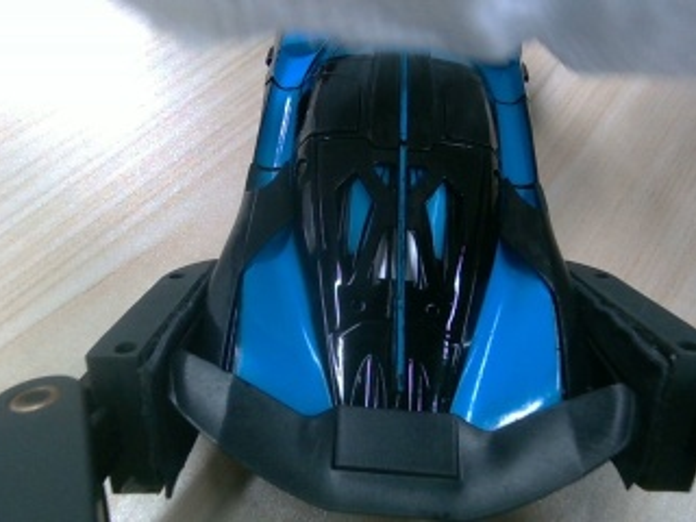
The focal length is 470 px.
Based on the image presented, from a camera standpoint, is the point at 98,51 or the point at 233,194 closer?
the point at 233,194

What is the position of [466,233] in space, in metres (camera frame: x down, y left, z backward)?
(-0.004, -0.019, -0.075)

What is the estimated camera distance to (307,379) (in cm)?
6.5

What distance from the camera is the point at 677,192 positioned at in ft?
0.430

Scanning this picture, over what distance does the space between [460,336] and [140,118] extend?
120mm

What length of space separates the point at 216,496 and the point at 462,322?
60 millimetres

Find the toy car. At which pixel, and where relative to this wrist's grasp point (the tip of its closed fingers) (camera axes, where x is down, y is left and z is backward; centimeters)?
(399,251), offset (-0.9, -0.1, 4.3)

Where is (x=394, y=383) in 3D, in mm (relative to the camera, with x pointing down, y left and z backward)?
(17, -6, -64)

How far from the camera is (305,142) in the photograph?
0.280 feet

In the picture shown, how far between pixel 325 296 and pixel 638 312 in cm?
4.8

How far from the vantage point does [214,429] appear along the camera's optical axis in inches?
2.34

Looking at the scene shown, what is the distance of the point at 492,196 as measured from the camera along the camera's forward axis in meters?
0.080

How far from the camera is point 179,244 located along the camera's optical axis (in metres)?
0.119

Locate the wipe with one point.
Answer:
(333, 22)

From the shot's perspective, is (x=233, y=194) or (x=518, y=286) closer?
(x=518, y=286)

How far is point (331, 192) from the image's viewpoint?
0.077 m

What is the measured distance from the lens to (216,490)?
3.58 inches

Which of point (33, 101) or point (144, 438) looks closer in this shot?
point (144, 438)

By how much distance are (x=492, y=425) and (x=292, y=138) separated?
62mm
